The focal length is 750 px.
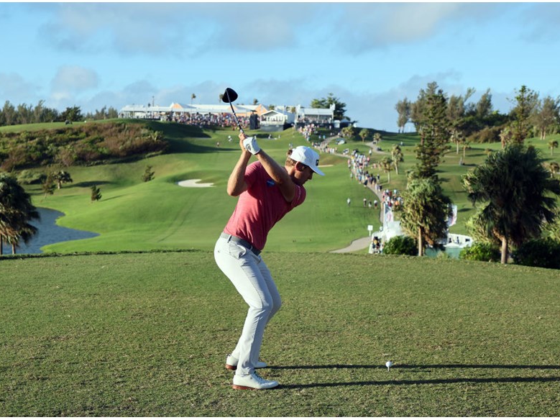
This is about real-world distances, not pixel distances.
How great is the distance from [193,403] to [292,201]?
2709 mm

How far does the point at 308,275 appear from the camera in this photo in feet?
59.4

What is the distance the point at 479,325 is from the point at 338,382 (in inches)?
177

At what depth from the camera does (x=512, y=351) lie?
10417 mm

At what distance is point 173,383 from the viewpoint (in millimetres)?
8412

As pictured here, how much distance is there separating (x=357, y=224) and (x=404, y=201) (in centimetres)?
2775

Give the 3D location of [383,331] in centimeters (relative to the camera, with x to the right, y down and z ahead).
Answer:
(160, 188, 1159)

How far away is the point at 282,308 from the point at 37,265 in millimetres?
8510

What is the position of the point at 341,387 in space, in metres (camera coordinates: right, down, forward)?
(0.68, 1.99, 8.39)

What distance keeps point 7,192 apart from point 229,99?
40.9 meters

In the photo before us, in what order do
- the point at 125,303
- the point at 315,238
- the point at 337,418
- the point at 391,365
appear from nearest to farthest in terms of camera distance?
the point at 337,418
the point at 391,365
the point at 125,303
the point at 315,238

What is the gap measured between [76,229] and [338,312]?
64274 mm

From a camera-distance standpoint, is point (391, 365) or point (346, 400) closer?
point (346, 400)

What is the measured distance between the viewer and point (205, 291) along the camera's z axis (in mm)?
15410

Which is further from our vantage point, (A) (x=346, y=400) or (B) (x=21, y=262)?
(B) (x=21, y=262)

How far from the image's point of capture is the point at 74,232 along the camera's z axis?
7153 cm

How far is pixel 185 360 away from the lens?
956 cm

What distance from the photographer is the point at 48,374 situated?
8767mm

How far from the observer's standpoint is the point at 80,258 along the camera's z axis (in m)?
21.3

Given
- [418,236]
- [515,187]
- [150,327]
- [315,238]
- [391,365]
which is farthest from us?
[315,238]

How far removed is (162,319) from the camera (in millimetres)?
12328

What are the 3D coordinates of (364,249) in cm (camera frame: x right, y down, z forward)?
(611, 282, 5396)

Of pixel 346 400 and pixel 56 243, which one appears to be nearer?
pixel 346 400
